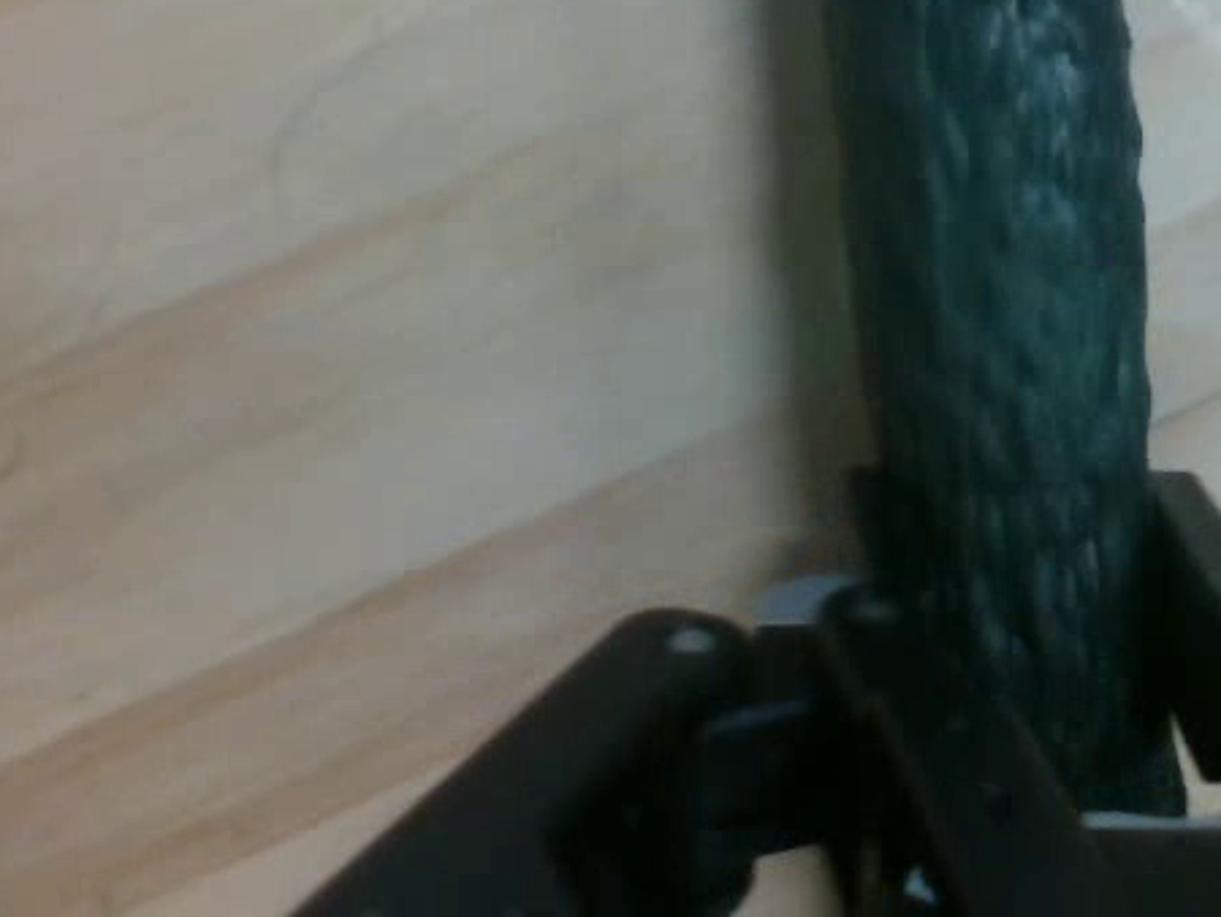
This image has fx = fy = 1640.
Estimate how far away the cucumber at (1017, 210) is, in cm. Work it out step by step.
Real size ≈ 3.1 cm
Edges: (847, 228), (1141, 198)
Apparent size = √((1141 − 847)² + (228 − 198)²) = 296 px
Depth = focal length × real size ÷ apparent size = 1640 × 3.1 ÷ 296 = 17.2 cm
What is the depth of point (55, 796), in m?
0.213
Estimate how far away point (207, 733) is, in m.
0.214
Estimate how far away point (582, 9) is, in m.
0.234
